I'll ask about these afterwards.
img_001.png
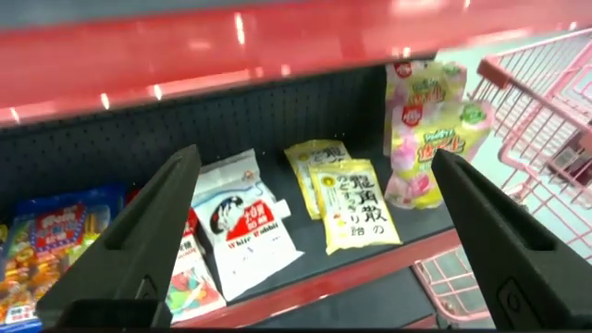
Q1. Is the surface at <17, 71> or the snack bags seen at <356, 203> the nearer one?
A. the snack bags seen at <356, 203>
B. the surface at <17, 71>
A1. B

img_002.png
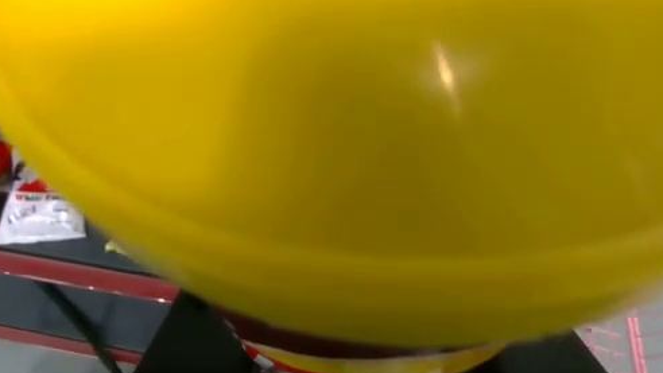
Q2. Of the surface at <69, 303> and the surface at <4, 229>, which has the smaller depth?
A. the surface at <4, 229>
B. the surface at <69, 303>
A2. A

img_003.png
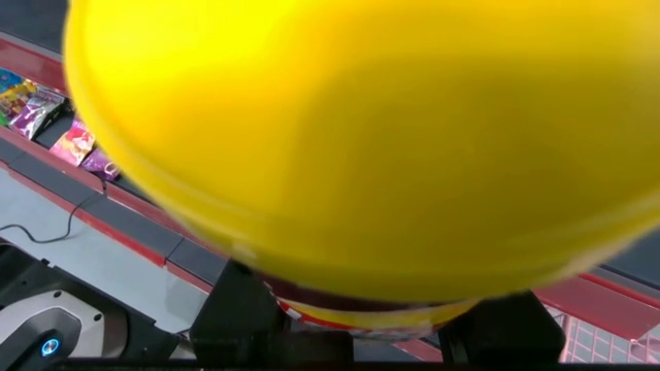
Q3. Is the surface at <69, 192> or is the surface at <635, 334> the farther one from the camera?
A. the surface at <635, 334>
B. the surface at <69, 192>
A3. B

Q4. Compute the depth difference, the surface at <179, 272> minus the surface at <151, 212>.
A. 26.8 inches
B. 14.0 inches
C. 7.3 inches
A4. B

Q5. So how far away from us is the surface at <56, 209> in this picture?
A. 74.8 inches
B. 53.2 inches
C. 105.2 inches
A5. B

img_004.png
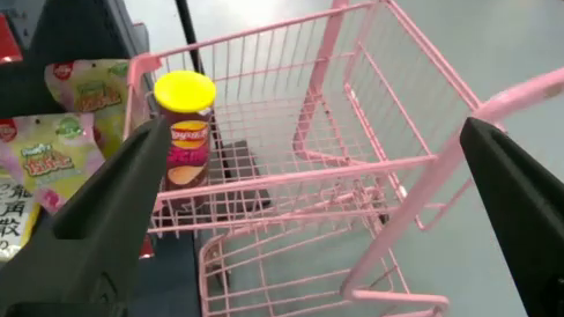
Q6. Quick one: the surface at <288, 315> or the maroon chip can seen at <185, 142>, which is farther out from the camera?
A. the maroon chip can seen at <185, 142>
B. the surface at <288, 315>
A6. B

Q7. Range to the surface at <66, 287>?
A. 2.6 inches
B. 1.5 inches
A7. A

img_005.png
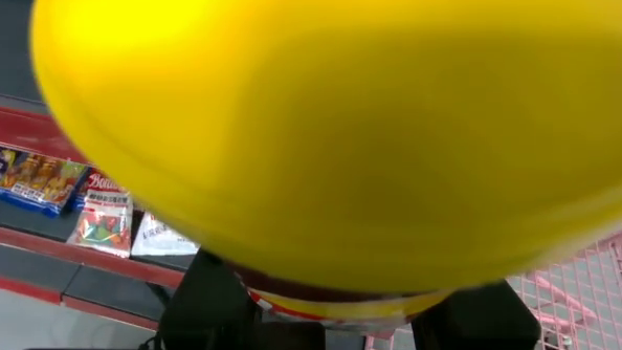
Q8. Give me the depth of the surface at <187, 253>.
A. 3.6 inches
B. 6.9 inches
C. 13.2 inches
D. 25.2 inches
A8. D

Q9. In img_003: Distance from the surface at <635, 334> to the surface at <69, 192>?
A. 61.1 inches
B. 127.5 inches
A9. A

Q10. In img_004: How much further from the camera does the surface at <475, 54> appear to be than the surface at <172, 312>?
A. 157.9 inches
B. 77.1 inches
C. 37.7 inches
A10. C

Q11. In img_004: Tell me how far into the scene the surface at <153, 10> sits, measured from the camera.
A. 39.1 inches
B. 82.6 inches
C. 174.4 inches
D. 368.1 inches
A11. B

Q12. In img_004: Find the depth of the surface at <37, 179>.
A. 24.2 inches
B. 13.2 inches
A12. A

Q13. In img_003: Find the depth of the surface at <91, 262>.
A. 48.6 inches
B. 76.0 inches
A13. A

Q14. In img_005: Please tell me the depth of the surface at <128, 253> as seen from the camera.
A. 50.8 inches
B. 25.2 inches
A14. B

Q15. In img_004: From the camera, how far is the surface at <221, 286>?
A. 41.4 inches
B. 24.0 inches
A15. A

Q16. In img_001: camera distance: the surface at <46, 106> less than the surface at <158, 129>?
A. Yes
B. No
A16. A

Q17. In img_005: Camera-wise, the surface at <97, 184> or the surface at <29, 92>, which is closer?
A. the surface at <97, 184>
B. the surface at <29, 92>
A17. B

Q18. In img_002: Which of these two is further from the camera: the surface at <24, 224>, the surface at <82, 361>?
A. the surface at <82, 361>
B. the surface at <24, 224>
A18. A

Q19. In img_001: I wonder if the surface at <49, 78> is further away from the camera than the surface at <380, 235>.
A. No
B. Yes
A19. A

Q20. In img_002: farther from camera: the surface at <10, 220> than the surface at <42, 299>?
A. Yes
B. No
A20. B

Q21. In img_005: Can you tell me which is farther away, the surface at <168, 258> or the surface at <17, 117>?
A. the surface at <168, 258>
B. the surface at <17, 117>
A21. A

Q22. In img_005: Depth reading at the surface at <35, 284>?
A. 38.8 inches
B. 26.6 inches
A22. A

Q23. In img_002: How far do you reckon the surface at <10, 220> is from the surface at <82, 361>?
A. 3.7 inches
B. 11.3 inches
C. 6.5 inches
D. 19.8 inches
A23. D

